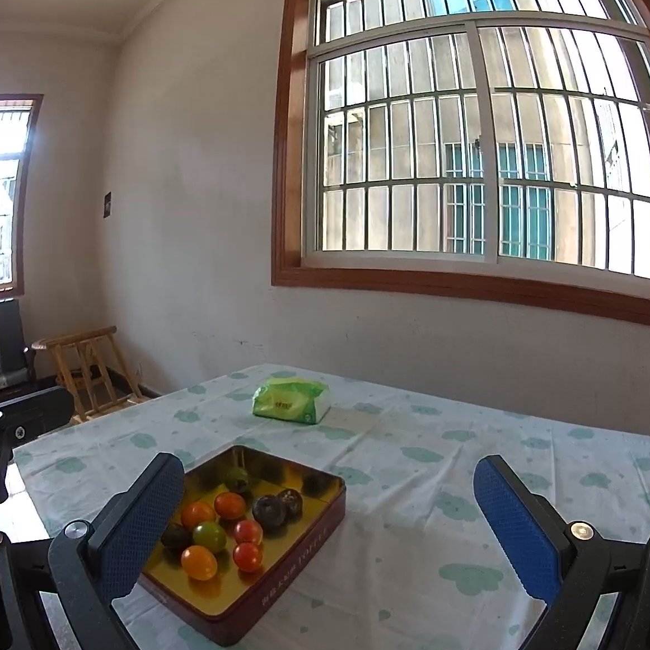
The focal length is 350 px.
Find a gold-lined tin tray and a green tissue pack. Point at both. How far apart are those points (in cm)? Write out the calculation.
Gold-lined tin tray: at (321, 514), depth ≈ 32.8 cm
Green tissue pack: at (291, 400), depth ≈ 64.1 cm
Offset in the image plane ≈ 9.9 cm
Depth offset = 64.1 - 32.8 = 31.3 cm
Straight-line distance = √(offset in the image plane² + depth offset²) = √(9.9² + 31.3²) = 32.8 cm
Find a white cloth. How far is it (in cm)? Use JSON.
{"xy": [439, 536], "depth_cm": 34.5}
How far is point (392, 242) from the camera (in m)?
1.22
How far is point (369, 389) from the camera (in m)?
0.81
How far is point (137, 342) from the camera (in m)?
2.05
